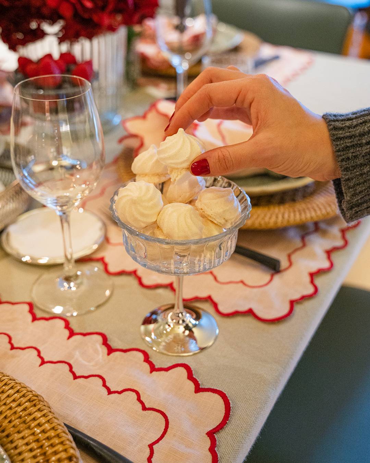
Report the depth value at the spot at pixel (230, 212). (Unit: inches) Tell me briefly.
Roughly 21.8 inches.
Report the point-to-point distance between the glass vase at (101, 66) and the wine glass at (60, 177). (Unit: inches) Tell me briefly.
10.2 inches
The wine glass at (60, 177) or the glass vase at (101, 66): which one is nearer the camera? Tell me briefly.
Closer: the wine glass
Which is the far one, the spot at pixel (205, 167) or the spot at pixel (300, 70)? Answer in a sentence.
The spot at pixel (300, 70) is further.
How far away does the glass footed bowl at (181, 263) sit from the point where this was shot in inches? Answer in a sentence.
I'd say 21.9 inches.
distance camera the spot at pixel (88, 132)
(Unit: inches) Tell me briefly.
23.8 inches or so.
